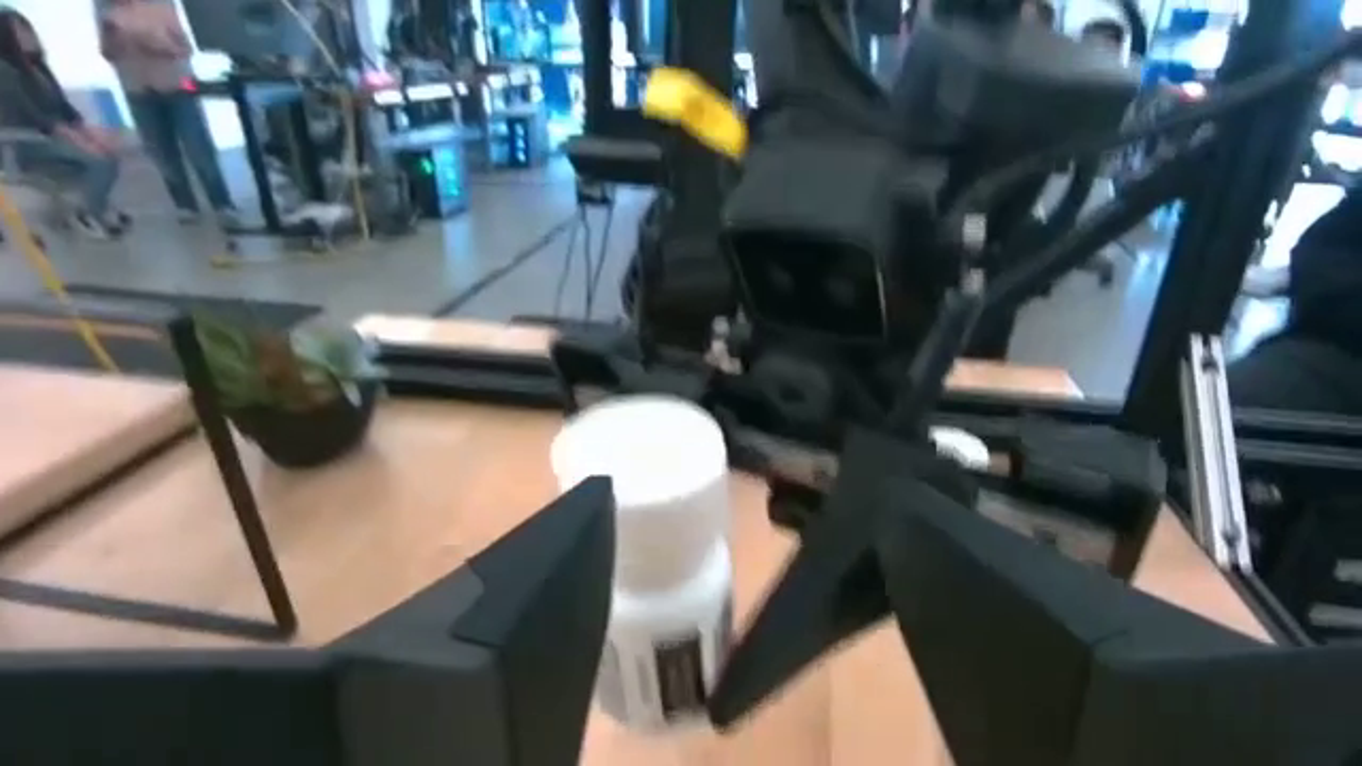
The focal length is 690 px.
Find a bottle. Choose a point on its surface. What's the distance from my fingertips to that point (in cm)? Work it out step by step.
Where the fingertips would meet: at (751, 510), depth ~ 11.0 cm
Bottle: at (641, 439), depth ~ 13.7 cm
Forward = object depth - fingertip depth = 13.7 - 11.0 = 2.7 cm
Right of the fingertips ~ -1.9 cm
Down from the fingertips ~ -0.9 cm
Distance = sqrt(forward**2 + right**2 + down**2) = sqrt(2.7**2 + (-1.9)**2 + (-0.9)**2) = 3.4 cm
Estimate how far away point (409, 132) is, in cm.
454.8
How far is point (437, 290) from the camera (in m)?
3.350
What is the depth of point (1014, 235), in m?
0.213
